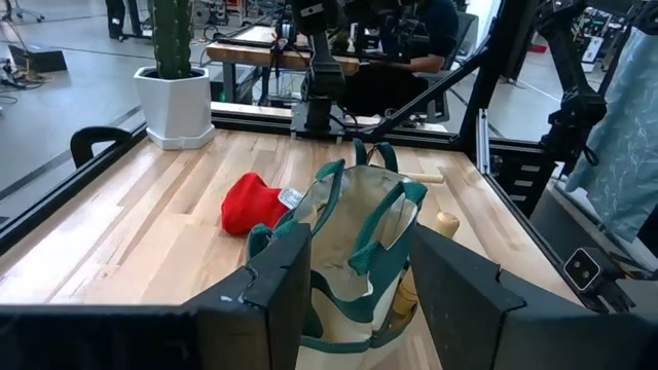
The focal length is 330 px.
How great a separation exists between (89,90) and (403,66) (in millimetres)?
3205

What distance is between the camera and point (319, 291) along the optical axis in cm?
22.2

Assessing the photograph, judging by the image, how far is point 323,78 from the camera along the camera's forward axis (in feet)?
2.317

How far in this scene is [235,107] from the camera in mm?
889

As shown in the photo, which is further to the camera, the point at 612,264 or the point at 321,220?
the point at 612,264

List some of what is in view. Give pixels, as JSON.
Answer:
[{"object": "table", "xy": [350, 229]}]

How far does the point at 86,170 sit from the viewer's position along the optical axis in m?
0.545

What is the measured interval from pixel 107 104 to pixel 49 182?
4.584ft

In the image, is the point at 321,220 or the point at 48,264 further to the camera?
the point at 48,264

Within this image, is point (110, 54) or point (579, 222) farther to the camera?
point (110, 54)

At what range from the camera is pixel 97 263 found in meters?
0.398

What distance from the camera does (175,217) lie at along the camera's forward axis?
490 millimetres

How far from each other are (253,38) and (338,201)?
1.825m

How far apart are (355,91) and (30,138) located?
7.709 ft

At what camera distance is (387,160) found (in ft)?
1.183

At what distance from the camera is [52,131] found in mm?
2497

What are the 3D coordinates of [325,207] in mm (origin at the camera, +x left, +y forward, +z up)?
(5, 310, -18)

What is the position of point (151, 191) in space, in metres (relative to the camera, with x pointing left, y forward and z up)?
(0.291, 0.537, -0.006)
